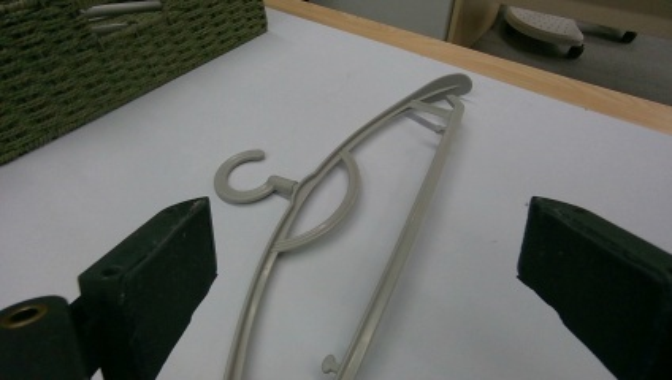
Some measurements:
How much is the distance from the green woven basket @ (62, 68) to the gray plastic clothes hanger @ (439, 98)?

0.388 meters

